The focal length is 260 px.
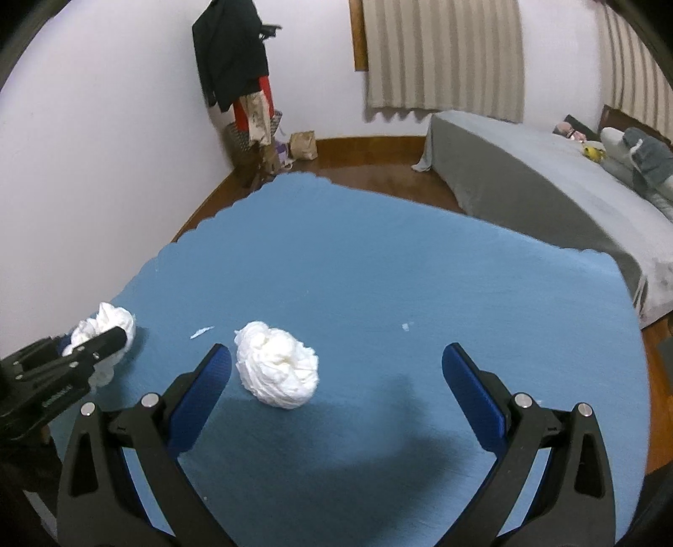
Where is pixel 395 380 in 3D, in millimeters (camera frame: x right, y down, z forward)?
(37, 67, 154)

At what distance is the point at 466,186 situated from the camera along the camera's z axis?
4.028 ft

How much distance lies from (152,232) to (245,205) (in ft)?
2.690

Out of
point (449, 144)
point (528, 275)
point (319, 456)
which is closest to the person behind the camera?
point (319, 456)

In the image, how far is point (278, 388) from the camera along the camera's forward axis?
124mm

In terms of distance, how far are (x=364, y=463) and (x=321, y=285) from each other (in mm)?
149

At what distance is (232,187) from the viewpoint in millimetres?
1572

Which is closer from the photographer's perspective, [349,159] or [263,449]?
[263,449]

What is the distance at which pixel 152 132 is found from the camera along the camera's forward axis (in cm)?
77.6

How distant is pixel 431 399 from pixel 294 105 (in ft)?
7.751

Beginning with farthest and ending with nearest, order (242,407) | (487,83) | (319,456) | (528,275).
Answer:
1. (487,83)
2. (528,275)
3. (242,407)
4. (319,456)

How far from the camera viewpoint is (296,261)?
0.252 meters

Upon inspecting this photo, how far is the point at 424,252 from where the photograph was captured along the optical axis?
0.245 m

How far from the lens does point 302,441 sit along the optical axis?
0.128 m

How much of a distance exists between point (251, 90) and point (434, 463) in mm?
1506

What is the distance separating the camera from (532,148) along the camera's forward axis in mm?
817

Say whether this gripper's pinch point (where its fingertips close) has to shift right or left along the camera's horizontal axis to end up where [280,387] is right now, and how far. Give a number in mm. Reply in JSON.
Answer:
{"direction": "left", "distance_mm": 31}

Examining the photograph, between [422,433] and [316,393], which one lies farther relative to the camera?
[316,393]

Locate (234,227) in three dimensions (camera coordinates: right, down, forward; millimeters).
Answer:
(-140, -66, 325)

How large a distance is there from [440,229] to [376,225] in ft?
0.241

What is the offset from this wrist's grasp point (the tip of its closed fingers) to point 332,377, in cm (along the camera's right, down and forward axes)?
(-0.5, 3.0, 3.1)

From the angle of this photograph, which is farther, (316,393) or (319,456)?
(316,393)

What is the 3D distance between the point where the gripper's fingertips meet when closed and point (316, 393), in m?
0.047

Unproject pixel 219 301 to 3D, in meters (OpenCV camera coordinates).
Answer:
(-0.110, 0.024, 0.221)

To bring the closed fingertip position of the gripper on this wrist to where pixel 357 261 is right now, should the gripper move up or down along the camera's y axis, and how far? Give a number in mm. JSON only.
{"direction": "up", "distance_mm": 50}

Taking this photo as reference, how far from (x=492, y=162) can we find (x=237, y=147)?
62.44 inches

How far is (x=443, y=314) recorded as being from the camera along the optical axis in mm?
187
